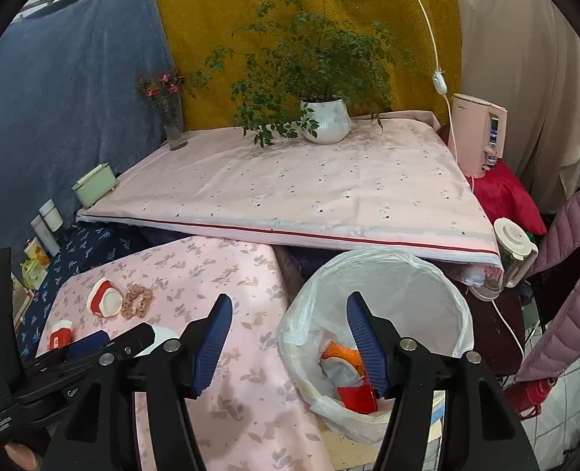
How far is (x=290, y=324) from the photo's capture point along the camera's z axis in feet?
0.93

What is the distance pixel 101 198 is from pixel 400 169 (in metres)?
1.07

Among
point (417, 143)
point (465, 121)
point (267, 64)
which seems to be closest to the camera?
point (465, 121)

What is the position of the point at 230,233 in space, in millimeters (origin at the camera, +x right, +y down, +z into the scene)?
(-116, -4, 450)

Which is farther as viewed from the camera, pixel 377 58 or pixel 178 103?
pixel 178 103

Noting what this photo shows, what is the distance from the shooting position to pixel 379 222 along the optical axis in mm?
378

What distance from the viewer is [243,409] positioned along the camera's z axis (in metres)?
0.22

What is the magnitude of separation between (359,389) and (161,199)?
63.4 centimetres

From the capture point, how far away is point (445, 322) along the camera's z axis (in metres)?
0.28

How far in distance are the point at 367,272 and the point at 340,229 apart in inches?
3.20

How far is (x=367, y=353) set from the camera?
86mm

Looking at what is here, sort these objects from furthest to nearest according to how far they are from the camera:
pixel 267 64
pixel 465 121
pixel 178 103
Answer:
pixel 178 103
pixel 267 64
pixel 465 121

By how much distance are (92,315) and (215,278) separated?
303mm

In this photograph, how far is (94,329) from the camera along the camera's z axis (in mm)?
321

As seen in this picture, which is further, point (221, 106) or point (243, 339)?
point (221, 106)

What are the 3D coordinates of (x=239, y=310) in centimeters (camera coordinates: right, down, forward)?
(-7.3, 11.0, 33.0)

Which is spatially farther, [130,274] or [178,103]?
[178,103]

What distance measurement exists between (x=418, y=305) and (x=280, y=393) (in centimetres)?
26.2

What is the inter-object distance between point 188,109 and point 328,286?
1.15m

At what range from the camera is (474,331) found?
17.78 inches

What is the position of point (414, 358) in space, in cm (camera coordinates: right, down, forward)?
(4.4, 4.3, 6.7)

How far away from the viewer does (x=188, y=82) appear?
2.928 feet

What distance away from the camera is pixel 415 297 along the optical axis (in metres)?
0.34
